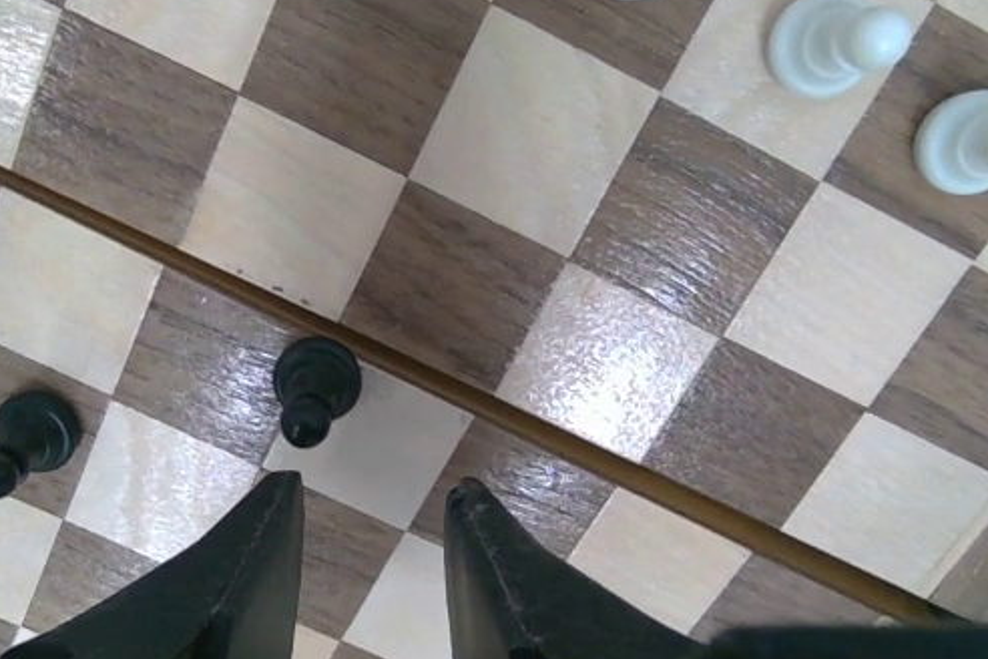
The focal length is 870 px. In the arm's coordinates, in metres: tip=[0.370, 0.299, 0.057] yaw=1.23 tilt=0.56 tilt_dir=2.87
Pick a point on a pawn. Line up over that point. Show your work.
Pawn: pixel (982, 145)
Going straight down, the gripper lands at: (372, 454)
Error right in the picture ≈ 0.093 m
Error up in the picture ≈ 0.057 m
Picture right, in the arm's axes = (cos(yaw), sin(yaw)) = (cos(1.23), sin(1.23)) = (0.334, 0.942)
Picture up, in the arm's axes = (-sin(yaw), cos(yaw)) = (-0.942, 0.334)
Move = error right × picture right + error up × picture up = 0.093 × (0.334, 0.942) + 0.057 × (-0.942, 0.334) = (-0.023, 0.107) m
New position = tip + move = (0.370, 0.299) + (-0.023, 0.107) = (0.347, 0.406) m
Length of the move = √((-0.023)² + 0.107²) = 0.109 m
Lined up already (within 0.02 m)? 0.109 ≥ 0.02, so no
